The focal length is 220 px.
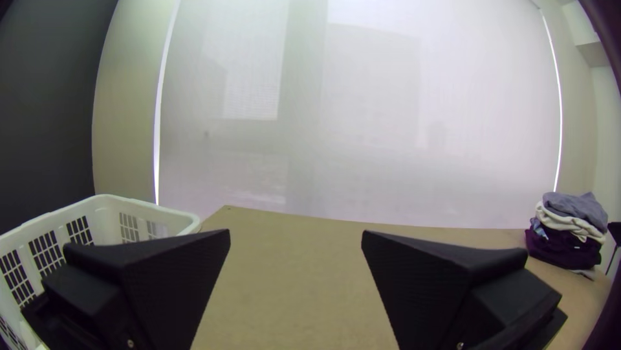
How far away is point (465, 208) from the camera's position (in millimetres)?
623

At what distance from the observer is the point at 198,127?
69.3cm

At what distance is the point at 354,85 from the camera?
609 mm

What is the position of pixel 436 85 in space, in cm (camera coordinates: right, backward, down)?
(45.6, -56.9, -30.0)

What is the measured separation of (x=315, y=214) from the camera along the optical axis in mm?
696

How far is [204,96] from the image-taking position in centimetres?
67.1

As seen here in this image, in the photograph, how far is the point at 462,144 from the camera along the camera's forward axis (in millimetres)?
590

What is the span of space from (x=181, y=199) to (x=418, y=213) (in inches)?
32.91

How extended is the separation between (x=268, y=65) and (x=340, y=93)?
23.7 cm

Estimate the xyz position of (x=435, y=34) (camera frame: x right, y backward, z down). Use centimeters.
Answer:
(48.2, -52.9, -49.6)

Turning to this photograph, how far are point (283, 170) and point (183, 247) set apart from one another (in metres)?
0.619

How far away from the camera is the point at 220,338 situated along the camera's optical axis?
0.177 m

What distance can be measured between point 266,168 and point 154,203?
1.685 feet

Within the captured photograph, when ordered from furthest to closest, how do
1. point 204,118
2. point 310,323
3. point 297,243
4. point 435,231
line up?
1. point 204,118
2. point 435,231
3. point 297,243
4. point 310,323

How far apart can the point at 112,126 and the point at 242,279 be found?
97.9 cm

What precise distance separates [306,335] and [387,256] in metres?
0.179

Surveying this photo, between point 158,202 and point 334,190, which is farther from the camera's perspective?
point 158,202

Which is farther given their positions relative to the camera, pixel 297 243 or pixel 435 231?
pixel 435 231

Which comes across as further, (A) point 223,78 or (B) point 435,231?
(A) point 223,78

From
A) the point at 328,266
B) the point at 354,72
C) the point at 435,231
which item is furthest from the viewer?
the point at 354,72

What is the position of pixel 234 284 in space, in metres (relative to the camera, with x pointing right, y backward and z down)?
(-0.081, -0.269, 0.142)

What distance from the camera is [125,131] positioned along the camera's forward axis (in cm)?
74.6

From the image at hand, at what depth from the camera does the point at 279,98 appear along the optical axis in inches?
25.31
